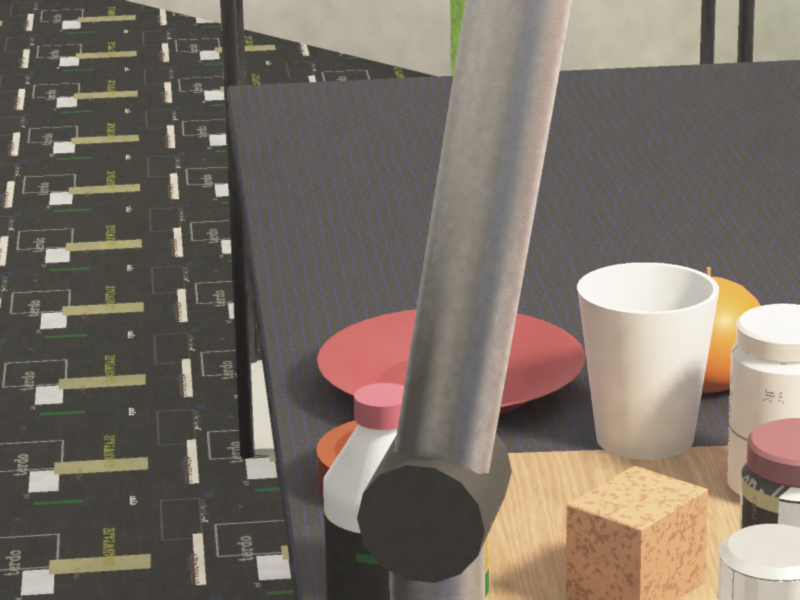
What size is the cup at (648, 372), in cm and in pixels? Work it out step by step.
Actual size: about 12.7 cm
Edges: (648, 263), (648, 459)
Size in pixels = 459 - 263 = 196 px
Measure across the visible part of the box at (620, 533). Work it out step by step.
Actual size: about 8.1 cm
Edges: (566, 533), (706, 533)
Size in pixels = 706 - 566 = 140 px
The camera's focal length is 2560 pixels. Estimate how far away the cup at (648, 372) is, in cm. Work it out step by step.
Distance from the camera = focal length * actual size / size in pixels = 2560 * 12.7 / 196 = 165.9 cm
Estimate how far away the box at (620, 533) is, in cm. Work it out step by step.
Distance from the camera = focal length * actual size / size in pixels = 2560 * 8.1 / 140 = 148.1 cm
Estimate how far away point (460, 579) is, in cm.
119.8
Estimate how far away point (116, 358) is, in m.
3.428
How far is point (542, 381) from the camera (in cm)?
169.4
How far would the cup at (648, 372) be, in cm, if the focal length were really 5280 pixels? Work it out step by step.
Distance from the camera = focal length * actual size / size in pixels = 5280 * 12.7 / 196 = 342.1 cm
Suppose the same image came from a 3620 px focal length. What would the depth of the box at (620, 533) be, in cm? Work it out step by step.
Distance from the camera = focal length * actual size / size in pixels = 3620 * 8.1 / 140 = 209.4 cm
